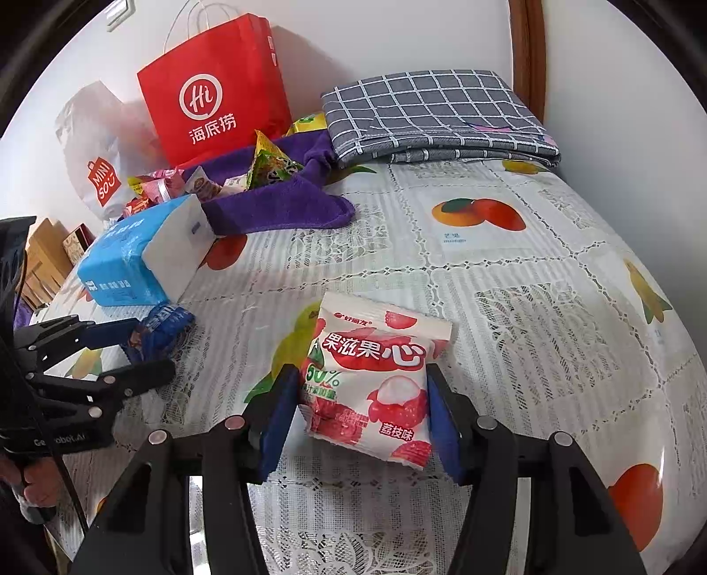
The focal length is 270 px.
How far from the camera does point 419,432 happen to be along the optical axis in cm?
9.2

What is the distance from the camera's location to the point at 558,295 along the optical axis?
5.49 inches

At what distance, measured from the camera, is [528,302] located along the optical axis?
0.14 metres

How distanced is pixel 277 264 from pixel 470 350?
14.7 centimetres

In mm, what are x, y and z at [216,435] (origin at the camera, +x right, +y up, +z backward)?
(-43, -40, -66)

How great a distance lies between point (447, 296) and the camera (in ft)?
0.50

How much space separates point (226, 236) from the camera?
23.9 cm

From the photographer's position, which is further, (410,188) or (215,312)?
(410,188)

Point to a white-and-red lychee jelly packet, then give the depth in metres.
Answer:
(371, 376), 0.103 metres

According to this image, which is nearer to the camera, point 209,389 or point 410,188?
point 209,389

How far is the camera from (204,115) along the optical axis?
1.023ft

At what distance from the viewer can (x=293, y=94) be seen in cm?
39.0

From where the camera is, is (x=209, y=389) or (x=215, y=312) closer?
(x=209, y=389)

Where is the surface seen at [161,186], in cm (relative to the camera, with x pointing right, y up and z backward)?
(-24.1, 13.8, -24.3)

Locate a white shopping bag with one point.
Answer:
(97, 168)

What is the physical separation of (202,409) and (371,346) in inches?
3.89

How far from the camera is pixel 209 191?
23.7cm

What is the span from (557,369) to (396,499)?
0.327 feet

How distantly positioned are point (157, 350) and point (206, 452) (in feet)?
0.41
